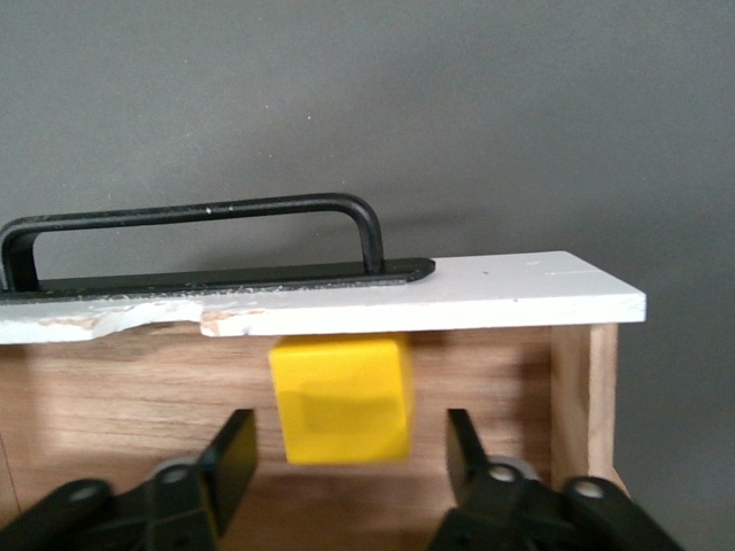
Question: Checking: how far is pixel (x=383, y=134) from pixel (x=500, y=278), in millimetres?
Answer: Around 180 mm.

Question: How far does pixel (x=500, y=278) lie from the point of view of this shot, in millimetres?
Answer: It's roughly 164 mm from the lens.

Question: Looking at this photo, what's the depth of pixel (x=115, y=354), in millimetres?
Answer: I'd say 229 mm.

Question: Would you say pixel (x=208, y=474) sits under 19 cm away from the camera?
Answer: Yes.

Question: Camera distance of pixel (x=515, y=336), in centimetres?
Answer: It's about 20.3 cm away.

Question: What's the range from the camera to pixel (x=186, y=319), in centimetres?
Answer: Around 16.3 cm.

